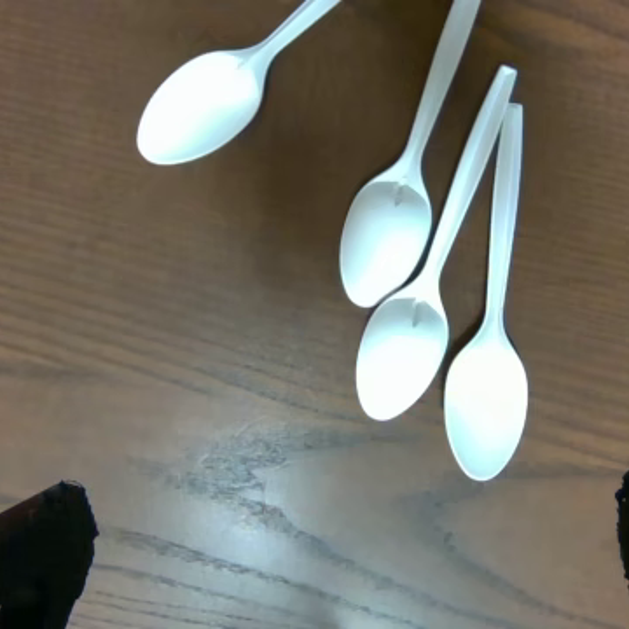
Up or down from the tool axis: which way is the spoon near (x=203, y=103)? Move the gripper up.
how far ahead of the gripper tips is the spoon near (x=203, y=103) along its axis About 18.6 centimetres along the axis.
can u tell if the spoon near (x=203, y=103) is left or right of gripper Left, that's it.
